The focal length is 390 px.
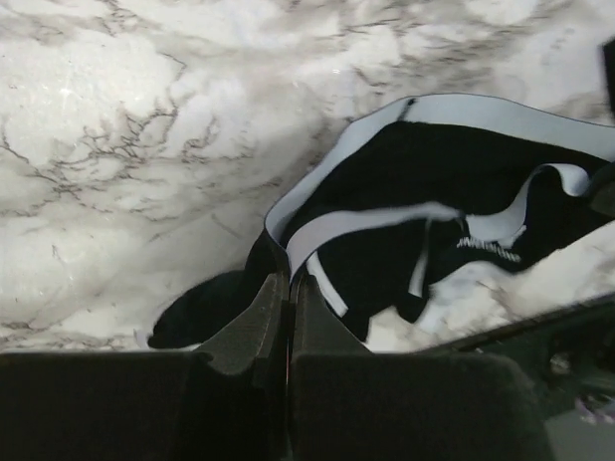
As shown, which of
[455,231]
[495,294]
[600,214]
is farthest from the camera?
[495,294]

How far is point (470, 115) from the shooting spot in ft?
0.78

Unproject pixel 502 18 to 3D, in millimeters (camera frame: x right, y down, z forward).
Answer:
(157, -171, 310)

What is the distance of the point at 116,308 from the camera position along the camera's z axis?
261 mm

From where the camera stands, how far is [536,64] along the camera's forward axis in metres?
0.33

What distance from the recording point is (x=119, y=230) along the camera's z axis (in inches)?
9.86

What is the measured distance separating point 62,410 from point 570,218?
29.8 centimetres

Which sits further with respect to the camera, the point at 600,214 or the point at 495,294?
the point at 495,294

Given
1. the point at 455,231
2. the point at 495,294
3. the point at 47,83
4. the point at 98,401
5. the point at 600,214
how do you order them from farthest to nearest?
the point at 495,294, the point at 455,231, the point at 600,214, the point at 47,83, the point at 98,401

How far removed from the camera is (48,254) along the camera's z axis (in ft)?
0.79

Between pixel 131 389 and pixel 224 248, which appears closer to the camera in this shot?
pixel 131 389

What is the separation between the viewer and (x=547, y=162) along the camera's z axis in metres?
0.24

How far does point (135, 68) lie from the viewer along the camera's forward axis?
0.23m

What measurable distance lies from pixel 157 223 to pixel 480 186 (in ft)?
0.72

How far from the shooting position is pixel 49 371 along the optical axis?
1.30 inches

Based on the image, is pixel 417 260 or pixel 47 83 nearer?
pixel 47 83

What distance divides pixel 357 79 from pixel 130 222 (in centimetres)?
18.5

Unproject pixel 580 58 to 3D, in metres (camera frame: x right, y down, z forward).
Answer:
(0.247, -0.156, 0.348)

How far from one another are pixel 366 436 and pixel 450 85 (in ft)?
1.07

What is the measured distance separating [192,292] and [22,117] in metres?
0.14

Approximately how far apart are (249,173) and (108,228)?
0.10 m

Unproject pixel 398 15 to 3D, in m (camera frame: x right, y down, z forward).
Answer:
(0.066, -0.155, 0.281)

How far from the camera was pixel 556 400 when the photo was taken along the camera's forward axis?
44.9cm
